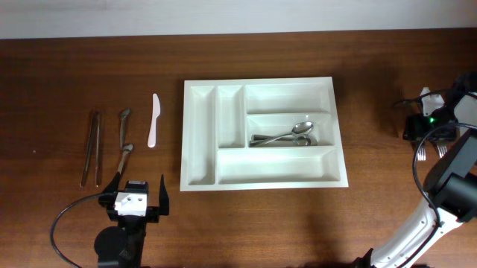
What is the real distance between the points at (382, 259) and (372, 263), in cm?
2.7
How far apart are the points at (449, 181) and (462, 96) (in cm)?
24.3
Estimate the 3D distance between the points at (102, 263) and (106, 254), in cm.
1.4
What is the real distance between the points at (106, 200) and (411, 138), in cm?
74.8
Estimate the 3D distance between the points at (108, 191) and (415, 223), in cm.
59.6
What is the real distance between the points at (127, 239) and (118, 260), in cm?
3.7
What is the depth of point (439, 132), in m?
0.828
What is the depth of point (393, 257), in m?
0.648
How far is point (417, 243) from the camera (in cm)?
61.2
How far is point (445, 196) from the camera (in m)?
0.552
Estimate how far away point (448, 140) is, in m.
0.860
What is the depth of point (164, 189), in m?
0.735
